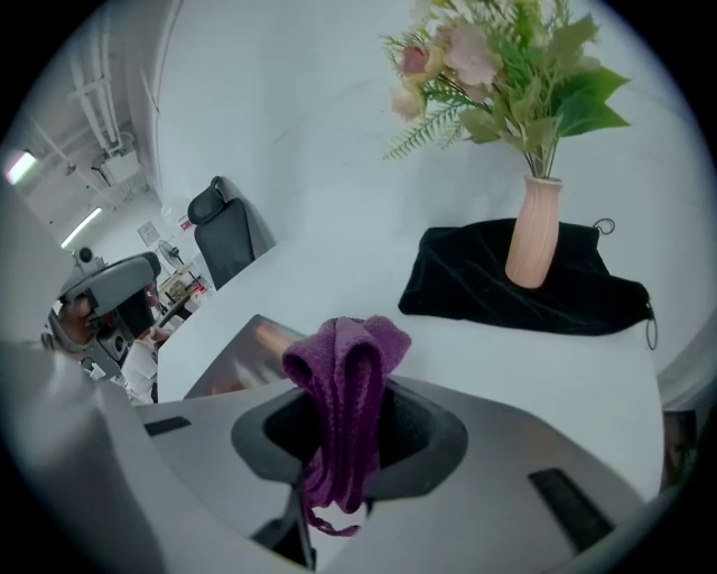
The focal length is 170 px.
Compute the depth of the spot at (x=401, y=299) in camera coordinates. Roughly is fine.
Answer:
about 8 inches
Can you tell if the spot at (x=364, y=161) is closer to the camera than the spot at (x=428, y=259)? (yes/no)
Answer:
no
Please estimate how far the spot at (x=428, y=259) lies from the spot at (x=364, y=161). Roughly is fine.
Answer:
about 10 inches
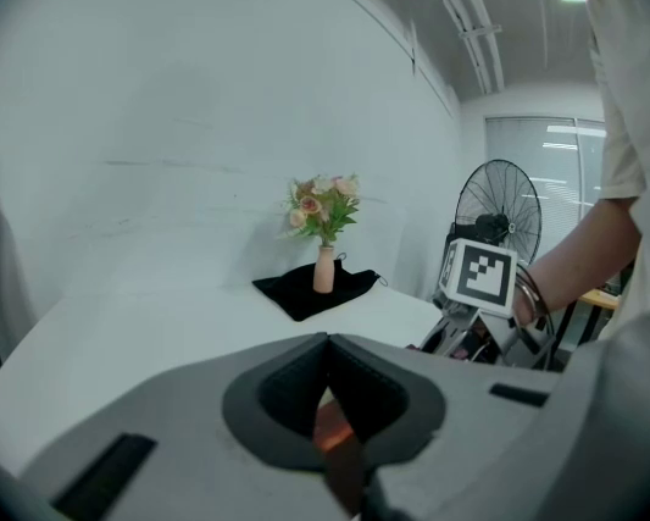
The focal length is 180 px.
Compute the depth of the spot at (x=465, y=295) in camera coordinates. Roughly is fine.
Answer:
about 6 inches
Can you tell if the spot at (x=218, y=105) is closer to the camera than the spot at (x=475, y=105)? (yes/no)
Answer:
yes
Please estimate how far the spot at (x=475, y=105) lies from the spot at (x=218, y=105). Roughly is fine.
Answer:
about 109 inches
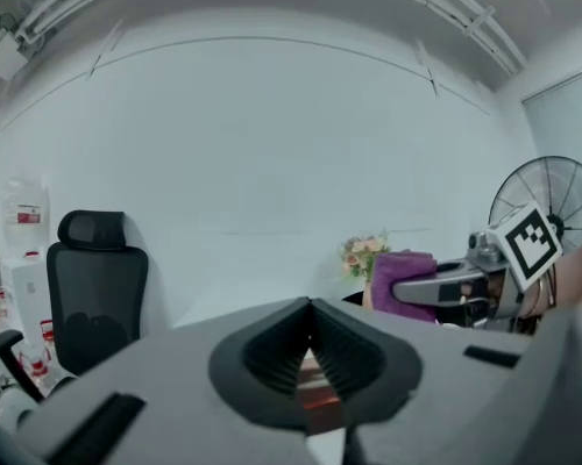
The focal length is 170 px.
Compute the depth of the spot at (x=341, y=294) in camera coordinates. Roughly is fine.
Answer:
about 29 inches
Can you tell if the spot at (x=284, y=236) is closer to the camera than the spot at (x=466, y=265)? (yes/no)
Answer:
no
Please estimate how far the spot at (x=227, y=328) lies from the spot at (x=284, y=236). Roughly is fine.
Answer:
about 25 inches
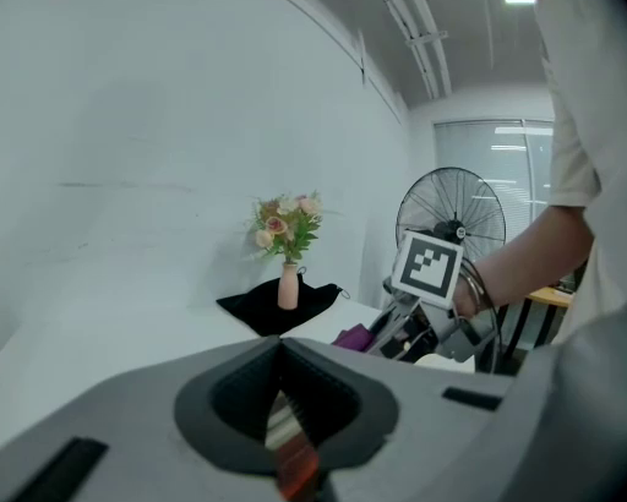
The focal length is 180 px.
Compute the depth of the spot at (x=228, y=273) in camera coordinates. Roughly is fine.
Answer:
about 20 inches
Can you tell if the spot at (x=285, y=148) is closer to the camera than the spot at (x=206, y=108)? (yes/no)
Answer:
no
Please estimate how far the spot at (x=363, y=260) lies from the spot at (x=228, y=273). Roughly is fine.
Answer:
about 35 inches
